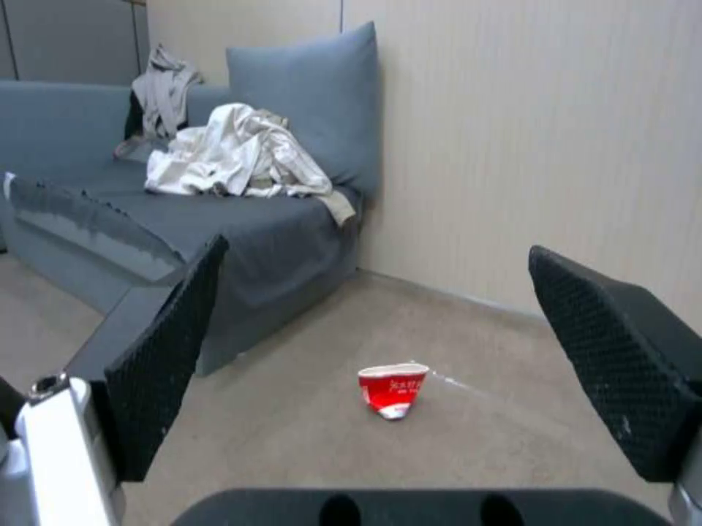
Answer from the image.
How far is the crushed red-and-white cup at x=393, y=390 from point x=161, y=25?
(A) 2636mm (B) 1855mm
B
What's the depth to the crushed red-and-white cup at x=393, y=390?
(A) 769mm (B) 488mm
A
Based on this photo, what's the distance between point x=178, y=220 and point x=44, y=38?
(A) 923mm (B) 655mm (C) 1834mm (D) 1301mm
D
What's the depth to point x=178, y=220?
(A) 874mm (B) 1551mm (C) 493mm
A
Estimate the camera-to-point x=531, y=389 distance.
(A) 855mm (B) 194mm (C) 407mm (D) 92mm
A
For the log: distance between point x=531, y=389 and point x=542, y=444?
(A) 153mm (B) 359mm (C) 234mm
A
